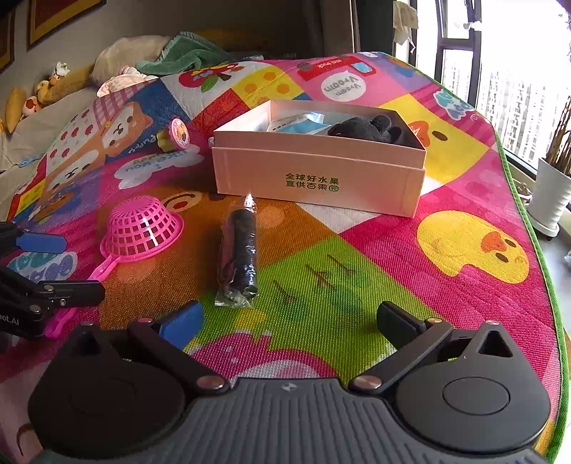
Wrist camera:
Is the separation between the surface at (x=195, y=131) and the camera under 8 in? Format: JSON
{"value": false}
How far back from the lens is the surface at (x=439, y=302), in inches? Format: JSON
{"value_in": 6}
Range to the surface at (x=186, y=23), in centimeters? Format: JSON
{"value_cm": 84}
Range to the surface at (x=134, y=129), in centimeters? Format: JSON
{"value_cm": 46}
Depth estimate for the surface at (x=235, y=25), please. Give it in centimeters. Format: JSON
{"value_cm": 83}
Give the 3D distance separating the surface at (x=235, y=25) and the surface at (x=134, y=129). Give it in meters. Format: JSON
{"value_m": 0.76}
